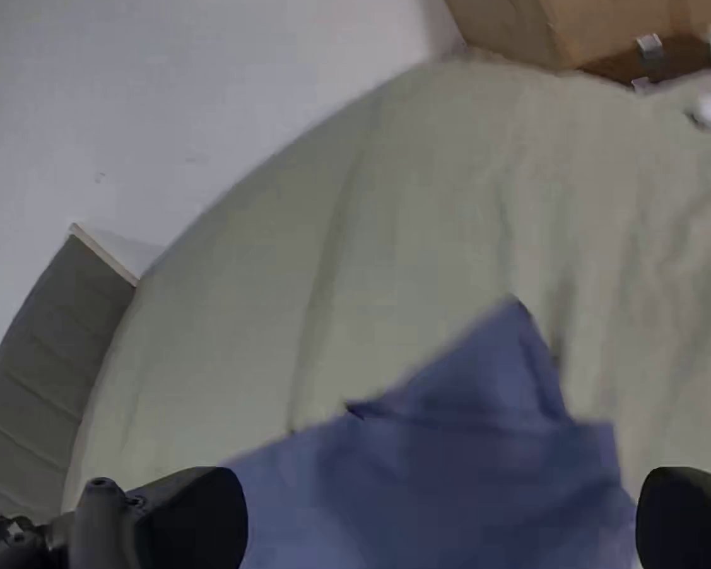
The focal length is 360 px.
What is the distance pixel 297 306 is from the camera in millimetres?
438

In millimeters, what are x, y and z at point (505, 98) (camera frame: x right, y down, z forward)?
(227, -308, 498)

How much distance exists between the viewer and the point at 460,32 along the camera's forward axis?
2.793ft

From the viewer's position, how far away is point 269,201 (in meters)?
0.807

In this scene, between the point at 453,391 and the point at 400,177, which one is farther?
the point at 400,177

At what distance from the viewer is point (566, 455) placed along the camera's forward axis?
167 mm

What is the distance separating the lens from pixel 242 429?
1.188ft

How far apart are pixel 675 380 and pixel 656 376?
1.3cm

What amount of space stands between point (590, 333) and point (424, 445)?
140mm

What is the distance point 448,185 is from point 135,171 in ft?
3.879

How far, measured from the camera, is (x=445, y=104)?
23.89 inches

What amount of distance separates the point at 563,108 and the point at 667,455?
442 millimetres

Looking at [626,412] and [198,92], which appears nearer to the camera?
[626,412]

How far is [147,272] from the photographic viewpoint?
1351mm

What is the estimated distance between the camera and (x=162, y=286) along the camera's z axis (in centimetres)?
100.2

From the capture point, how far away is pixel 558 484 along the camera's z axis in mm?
160

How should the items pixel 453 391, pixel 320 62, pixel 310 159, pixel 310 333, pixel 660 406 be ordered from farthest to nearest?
pixel 320 62
pixel 310 159
pixel 310 333
pixel 453 391
pixel 660 406

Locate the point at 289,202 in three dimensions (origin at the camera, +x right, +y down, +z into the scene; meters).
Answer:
(-0.135, -0.162, 0.709)

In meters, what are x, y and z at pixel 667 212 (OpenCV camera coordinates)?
(0.253, -0.067, 0.215)

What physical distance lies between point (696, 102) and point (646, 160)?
0.157 metres

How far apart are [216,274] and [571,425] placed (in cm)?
69.1

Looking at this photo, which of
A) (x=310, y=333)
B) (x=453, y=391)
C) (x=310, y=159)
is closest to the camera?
(x=453, y=391)

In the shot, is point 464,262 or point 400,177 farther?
point 400,177
